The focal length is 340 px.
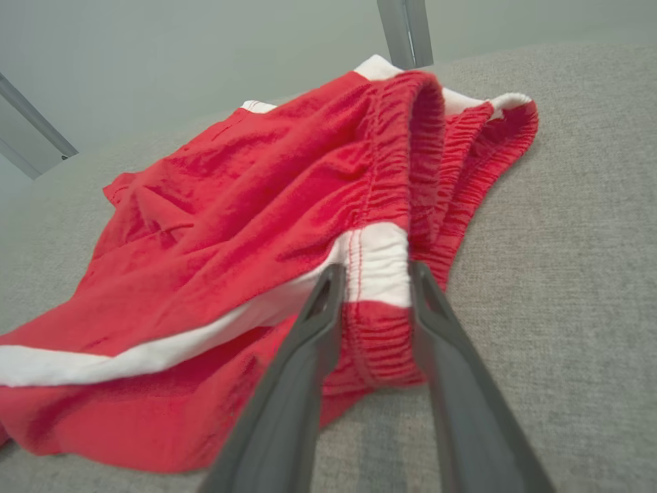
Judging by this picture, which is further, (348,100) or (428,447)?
(348,100)

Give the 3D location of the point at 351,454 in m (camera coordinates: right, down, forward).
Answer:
(0.008, 0.068, 0.109)

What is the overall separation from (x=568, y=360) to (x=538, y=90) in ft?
0.56

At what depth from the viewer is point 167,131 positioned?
390mm

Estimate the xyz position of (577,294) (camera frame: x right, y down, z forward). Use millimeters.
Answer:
(87, 17, 108)

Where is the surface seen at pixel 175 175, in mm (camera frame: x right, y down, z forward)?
(-87, -41, 203)

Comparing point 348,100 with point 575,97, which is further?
point 575,97

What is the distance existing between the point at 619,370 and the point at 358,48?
1.949 feet

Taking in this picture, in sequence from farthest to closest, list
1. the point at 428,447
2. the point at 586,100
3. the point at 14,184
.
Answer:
the point at 14,184 > the point at 586,100 > the point at 428,447

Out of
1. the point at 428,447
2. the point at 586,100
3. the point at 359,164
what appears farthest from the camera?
the point at 586,100

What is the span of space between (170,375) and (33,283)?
20.4cm

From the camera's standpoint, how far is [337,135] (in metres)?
0.13

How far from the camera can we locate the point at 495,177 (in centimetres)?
14.8

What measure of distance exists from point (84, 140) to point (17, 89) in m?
0.18

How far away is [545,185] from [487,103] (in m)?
0.04

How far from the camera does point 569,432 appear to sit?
0.289ft

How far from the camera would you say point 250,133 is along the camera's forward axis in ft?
0.64

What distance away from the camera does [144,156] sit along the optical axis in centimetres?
36.0

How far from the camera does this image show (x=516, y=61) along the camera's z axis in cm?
22.8

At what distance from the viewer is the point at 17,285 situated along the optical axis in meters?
0.28

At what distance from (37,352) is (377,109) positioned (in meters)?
0.17

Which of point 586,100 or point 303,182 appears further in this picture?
point 586,100

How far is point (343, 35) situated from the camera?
54.9cm
